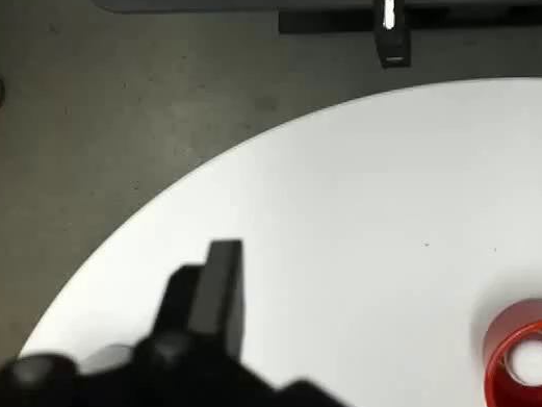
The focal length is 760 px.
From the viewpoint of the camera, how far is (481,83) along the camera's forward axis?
550 mm

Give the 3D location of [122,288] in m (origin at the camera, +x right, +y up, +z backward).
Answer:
(-0.121, -0.070, -0.632)

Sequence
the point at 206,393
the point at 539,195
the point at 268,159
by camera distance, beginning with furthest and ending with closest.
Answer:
the point at 268,159
the point at 539,195
the point at 206,393

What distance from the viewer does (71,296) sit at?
0.64 metres

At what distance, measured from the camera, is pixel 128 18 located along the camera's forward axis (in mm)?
1354

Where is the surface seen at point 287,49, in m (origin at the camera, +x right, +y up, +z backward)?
(0.029, 0.264, -1.300)

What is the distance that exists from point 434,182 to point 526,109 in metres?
0.09

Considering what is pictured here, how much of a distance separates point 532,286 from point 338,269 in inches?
5.68

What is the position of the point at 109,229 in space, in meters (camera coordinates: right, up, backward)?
(-0.291, -0.047, -1.400)

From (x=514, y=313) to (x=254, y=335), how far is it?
201mm

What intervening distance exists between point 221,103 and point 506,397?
89.7cm

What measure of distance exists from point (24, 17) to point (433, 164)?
1052 millimetres

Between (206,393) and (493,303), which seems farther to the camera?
(493,303)

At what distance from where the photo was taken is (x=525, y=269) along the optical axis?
0.56 metres

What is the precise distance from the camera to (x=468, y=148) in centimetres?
55.6

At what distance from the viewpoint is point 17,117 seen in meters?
1.42

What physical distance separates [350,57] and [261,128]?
0.638ft

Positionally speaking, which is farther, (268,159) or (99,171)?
(99,171)

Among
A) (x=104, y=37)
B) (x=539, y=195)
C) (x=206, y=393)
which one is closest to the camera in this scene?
(x=206, y=393)

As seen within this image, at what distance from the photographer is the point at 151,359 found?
0.12 metres

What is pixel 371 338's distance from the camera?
58.9 cm

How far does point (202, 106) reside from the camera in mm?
1341
